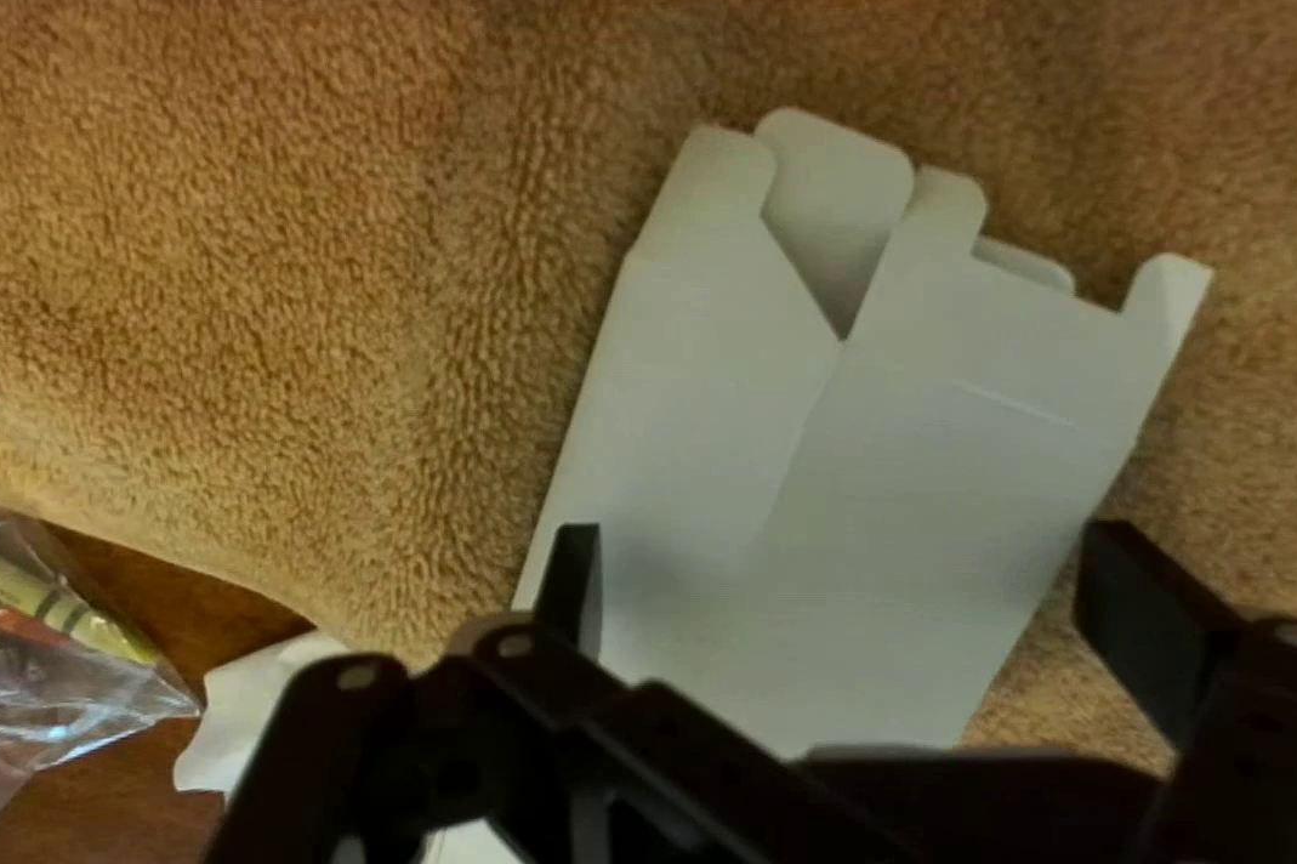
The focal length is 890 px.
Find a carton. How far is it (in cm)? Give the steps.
Location: (866, 477)
Edge pixels: (600, 326), (1073, 548)
Size in the image = √((1073 - 600)² + (548 - 326)²) = 523 px
Actual size ≈ 8.9 cm
Depth = focal length × actual size / size in the image = 890 × 8.9 / 523 = 15.1 cm
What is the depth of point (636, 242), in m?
0.149
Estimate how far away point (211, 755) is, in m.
0.221
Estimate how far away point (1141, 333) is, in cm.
14.2
